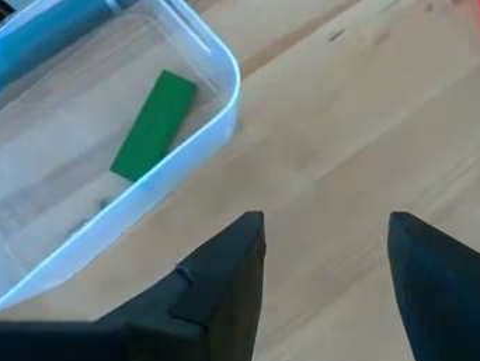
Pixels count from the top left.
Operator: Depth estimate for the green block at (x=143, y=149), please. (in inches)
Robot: About 11.8 inches from the camera.
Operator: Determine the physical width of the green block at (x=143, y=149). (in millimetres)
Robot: I'd say 27 millimetres.
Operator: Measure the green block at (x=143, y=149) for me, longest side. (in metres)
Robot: About 0.075 metres.
